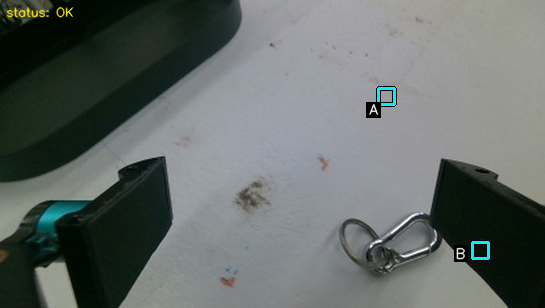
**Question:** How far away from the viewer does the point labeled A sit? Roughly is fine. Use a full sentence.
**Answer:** The depth at the point labeled A is 23cm.

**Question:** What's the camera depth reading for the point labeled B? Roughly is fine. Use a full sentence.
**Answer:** From the viewpoint of this photo, the point labeled B is 8cm away.

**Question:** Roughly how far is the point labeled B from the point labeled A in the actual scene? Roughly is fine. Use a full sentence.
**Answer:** Taking depth into account, the point labeled B and the point labeled A are 17cm apart.

